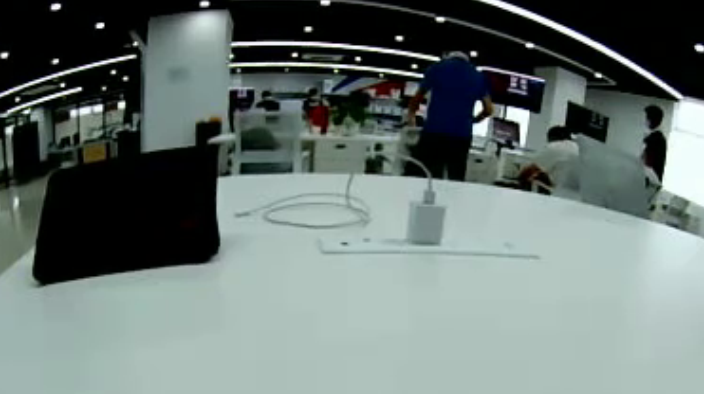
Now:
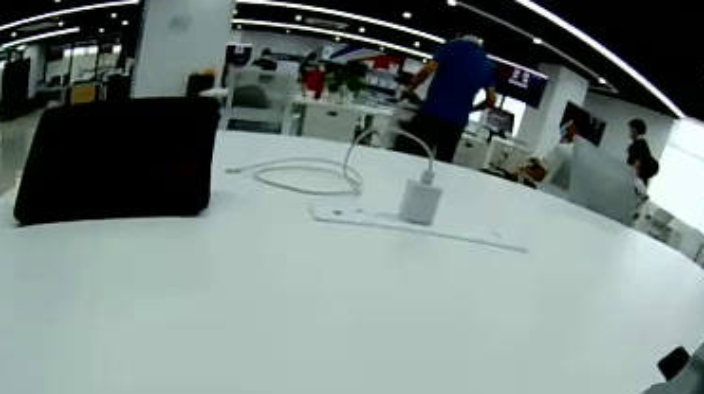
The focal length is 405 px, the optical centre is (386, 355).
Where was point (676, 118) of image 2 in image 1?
[676, 101]
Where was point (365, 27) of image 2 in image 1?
[361, 56]
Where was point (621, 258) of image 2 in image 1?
[639, 251]
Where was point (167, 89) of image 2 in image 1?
[177, 140]
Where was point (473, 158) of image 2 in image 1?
[485, 173]
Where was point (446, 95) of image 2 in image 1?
[445, 113]
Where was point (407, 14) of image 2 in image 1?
[399, 37]
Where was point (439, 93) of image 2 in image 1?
[437, 112]
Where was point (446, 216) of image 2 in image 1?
[455, 234]
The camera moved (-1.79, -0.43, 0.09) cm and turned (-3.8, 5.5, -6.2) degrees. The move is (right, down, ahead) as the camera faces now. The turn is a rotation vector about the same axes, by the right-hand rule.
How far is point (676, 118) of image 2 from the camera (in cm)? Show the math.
Match in image 1: (676, 101)
Lens distortion: too large to triangulate
Depth ≈ 413.5 cm
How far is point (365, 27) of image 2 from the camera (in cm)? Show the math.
Match in image 1: (361, 56)
Lens distortion: too large to triangulate
Depth ≈ 463.6 cm
